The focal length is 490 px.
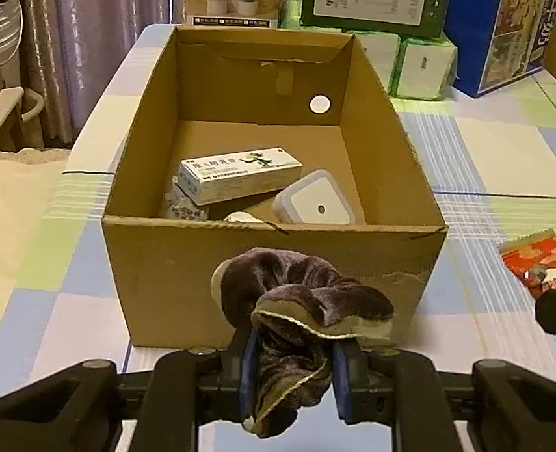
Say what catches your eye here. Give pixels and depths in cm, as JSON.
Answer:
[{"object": "open cardboard box", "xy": [182, 277], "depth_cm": 31.1}, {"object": "dark velvet scrunchie", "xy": [302, 307], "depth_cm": 14.0}, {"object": "white square case", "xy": [316, 207], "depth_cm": 44.2}, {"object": "blue carton", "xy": [506, 19], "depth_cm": 65.6}, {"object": "table", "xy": [536, 151], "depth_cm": 63.3}, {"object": "long white medicine carton", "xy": [239, 174], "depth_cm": 46.7}]

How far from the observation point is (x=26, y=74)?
5.413 feet

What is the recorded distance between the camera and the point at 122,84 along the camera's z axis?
2.240 feet

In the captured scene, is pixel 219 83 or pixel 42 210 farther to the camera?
pixel 42 210

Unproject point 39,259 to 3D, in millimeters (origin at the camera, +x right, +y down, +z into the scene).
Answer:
(-229, 33, 428)

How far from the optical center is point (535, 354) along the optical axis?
1.250ft

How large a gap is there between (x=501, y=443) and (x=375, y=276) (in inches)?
9.83

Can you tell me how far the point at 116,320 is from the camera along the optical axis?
38.6cm

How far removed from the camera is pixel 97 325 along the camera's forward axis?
15.00 inches

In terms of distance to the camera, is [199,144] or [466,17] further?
[466,17]

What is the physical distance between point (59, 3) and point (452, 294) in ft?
5.57

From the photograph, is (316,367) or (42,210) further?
(42,210)

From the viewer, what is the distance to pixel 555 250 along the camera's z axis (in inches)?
8.19

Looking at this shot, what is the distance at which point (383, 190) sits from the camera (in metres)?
0.44

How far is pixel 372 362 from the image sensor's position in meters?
0.11

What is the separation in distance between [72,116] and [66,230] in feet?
5.18

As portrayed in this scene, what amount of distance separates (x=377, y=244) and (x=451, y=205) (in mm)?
272

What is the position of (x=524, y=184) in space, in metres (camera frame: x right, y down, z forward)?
(0.319, -0.053, 0.571)
